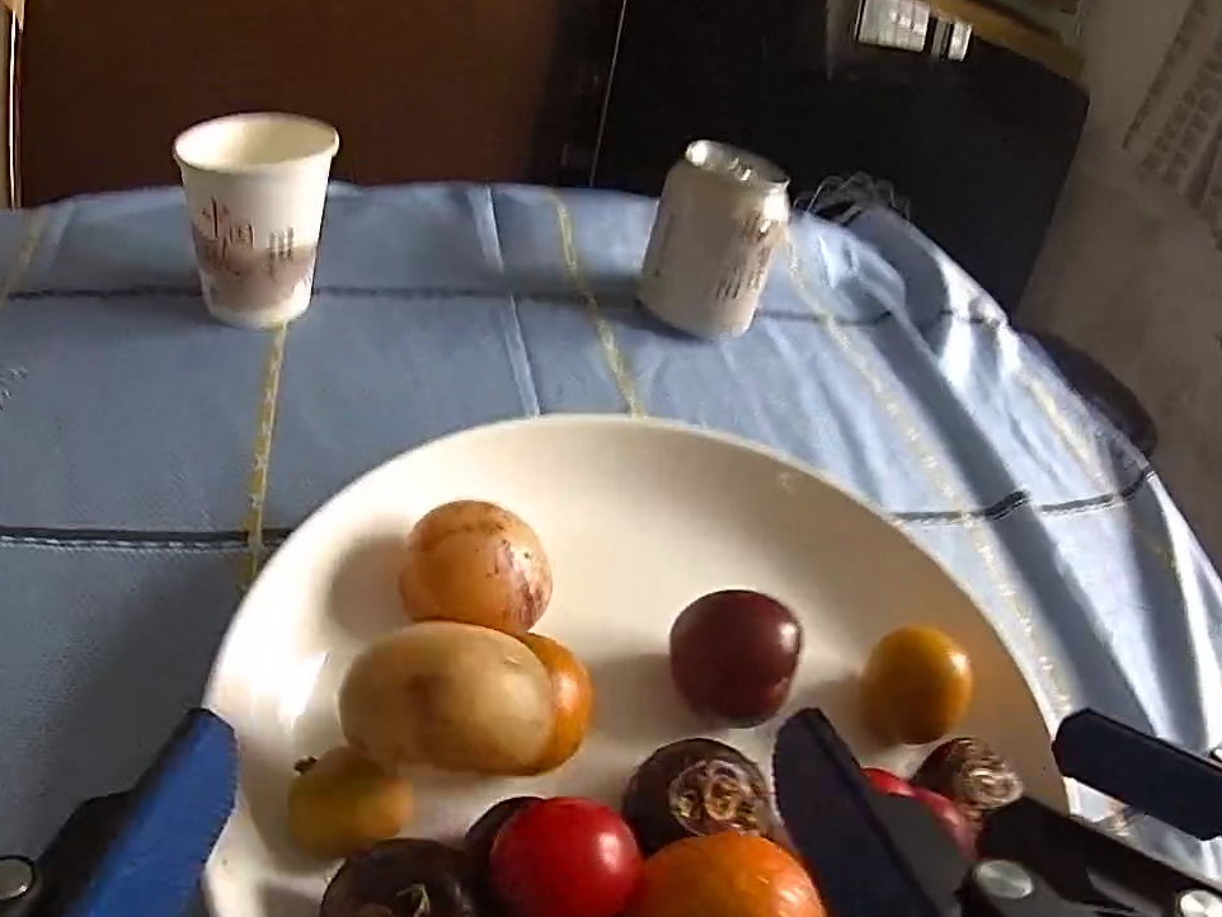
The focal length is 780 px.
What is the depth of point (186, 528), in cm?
25.6
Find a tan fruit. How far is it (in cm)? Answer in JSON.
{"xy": [446, 700], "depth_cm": 16.8}
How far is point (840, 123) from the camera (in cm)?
105.2
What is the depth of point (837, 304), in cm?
45.8
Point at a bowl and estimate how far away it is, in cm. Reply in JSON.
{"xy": [642, 468], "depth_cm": 27.4}
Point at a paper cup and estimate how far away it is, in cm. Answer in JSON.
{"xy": [255, 216], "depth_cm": 30.2}
